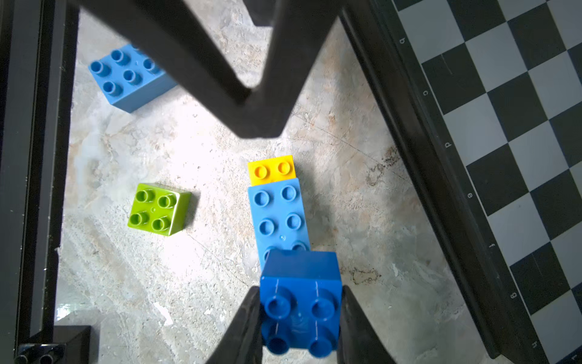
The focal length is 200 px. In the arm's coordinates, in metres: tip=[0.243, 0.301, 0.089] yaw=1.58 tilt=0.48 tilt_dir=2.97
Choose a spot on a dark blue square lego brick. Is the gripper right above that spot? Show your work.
Dark blue square lego brick: pixel (132, 81)
Where the gripper would land: (297, 296)
Error right in the image ≈ -0.117 m
Error up in the image ≈ 0.117 m
Image right, in the arm's axes = (cos(yaw), sin(yaw)) = (cos(1.58), sin(1.58)) = (-0.009, 1.000)
Image up, in the arm's axes = (-sin(yaw), cos(yaw)) = (-1.000, -0.009)
Move = error right × image right + error up × image up = -0.117 × (-0.009, 1.000) + 0.117 × (-1.000, -0.009) = (-0.116, -0.118) m
Goal = tip + move = (0.243, 0.301) + (-0.116, -0.118) = (0.127, 0.183) m
Length of the move = √((-0.116)² + (-0.118)²) = 0.165 m
Lined up (within 0.02 m)? 0.165 ≥ 0.02, so no
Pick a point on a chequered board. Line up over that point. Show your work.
Chequered board: pixel (498, 52)
Where the gripper would land: (297, 296)
Error right in the image ≈ 0.155 m
Error up in the image ≈ 0.143 m
Image right, in the arm's axes = (cos(yaw), sin(yaw)) = (cos(1.58), sin(1.58)) = (-0.009, 1.000)
Image up, in the arm's axes = (-sin(yaw), cos(yaw)) = (-1.000, -0.009)
Move = error right × image right + error up × image up = 0.155 × (-0.009, 1.000) + 0.143 × (-1.000, -0.009) = (-0.144, 0.154) m
Goal = tip + move = (0.243, 0.301) + (-0.144, 0.154) = (0.099, 0.455) m
Length of the move = √((-0.144)² + 0.154²) = 0.211 m
Lined up before the move (within 0.02 m)? 0.211 ≥ 0.02, so no
